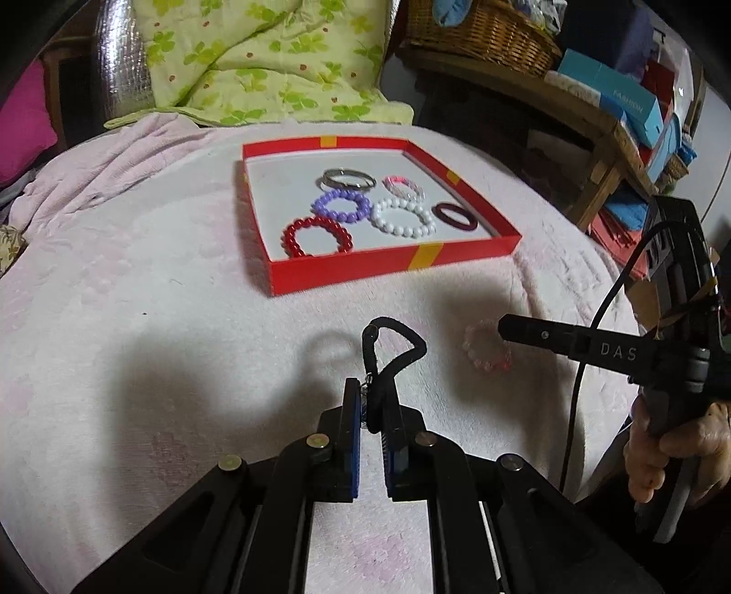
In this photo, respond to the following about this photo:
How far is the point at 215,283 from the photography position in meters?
0.20

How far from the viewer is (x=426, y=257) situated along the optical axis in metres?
0.23

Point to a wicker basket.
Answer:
(484, 32)

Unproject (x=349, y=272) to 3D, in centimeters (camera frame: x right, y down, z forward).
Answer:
(-1.1, -3.1, 20.6)

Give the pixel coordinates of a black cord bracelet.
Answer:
(394, 347)

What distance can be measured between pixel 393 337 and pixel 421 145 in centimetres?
47.8

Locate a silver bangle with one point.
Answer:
(349, 178)

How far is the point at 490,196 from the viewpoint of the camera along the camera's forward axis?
0.39 m

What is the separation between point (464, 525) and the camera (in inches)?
1.74

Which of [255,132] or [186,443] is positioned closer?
[186,443]

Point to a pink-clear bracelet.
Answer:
(405, 186)

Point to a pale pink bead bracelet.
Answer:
(485, 347)

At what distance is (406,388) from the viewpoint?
0.563ft

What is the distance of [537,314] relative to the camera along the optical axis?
0.23 m

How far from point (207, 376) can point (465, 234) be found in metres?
0.28

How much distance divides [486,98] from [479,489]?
1.19m

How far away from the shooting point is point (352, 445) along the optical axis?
2.98 inches

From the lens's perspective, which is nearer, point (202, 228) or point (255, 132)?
point (202, 228)

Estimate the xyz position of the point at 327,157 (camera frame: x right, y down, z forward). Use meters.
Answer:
(-0.053, -0.218, 0.346)

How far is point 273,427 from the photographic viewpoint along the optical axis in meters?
0.14

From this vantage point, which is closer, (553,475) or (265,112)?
(553,475)

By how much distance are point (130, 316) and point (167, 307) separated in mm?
37

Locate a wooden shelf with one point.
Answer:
(594, 133)
